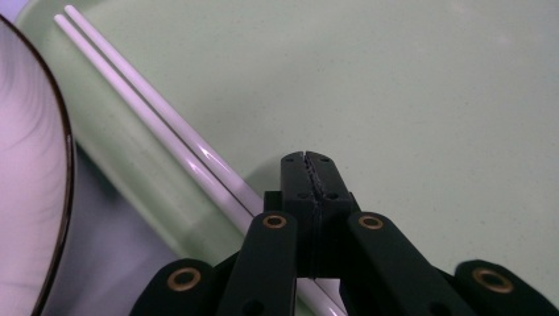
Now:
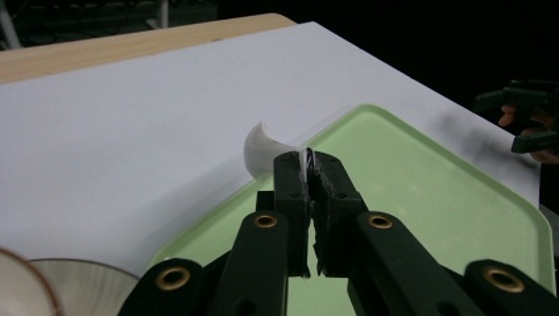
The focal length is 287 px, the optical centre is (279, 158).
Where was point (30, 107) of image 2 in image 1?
out of view
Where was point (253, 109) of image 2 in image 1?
out of view
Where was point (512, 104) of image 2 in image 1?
out of view
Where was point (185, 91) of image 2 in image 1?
out of view
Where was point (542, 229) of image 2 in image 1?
out of view
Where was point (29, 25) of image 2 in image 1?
out of view
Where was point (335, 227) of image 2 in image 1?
on the gripper
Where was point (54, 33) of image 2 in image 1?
out of view
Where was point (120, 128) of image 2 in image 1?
out of view
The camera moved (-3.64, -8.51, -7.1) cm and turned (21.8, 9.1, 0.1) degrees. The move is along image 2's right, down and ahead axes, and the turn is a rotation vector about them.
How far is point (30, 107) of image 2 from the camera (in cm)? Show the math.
Same point in image 1: out of view, so can't triangulate
Depth: about 26.1 cm
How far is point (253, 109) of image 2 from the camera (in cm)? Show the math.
Same point in image 1: out of view, so can't triangulate
Depth: about 35.3 cm
